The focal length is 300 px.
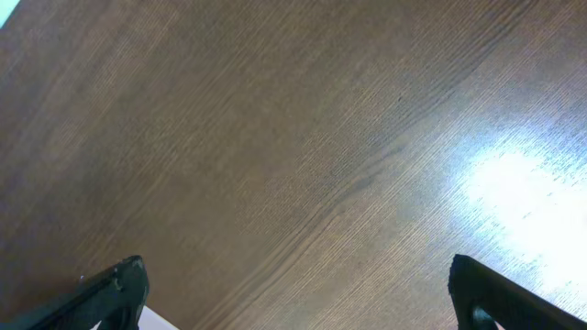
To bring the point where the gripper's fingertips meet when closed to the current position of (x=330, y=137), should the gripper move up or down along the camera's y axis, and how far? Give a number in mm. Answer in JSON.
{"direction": "up", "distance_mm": 63}

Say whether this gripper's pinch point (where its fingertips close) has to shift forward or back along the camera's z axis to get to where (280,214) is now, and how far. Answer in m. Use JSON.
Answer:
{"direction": "forward", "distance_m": 0.241}

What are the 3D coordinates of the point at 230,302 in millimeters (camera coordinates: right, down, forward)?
(-71, 163, 349)

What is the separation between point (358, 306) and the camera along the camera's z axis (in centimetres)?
34.2

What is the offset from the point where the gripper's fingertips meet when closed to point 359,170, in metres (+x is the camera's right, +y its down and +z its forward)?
(0.075, -0.027, 0.231)

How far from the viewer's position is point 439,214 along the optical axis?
32.6cm

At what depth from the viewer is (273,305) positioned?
347 millimetres

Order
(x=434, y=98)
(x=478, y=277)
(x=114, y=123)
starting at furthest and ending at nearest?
(x=114, y=123) > (x=434, y=98) > (x=478, y=277)

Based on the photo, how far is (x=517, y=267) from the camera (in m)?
0.33

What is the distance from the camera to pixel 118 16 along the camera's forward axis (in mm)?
323

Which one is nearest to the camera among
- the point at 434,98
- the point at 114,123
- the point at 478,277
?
the point at 478,277

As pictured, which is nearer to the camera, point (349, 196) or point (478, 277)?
point (478, 277)

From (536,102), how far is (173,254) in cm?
43.1

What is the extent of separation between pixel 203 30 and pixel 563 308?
1.650 feet

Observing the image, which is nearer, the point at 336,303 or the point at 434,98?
the point at 434,98

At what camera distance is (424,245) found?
0.33 metres

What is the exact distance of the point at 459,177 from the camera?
321 millimetres

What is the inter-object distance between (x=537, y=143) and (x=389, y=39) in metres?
0.19

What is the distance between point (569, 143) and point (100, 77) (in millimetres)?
514

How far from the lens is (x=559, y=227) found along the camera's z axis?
1.053ft

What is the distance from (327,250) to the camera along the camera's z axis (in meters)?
0.34

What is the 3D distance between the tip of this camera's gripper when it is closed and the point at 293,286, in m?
0.27

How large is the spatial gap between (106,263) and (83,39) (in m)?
0.26

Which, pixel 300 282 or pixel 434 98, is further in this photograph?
pixel 300 282

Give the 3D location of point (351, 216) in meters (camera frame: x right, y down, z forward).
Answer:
(0.068, 0.059, 0.331)

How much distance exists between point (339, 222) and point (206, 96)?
0.20 metres

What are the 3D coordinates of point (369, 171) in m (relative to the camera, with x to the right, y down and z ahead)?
(0.086, 0.009, 0.326)
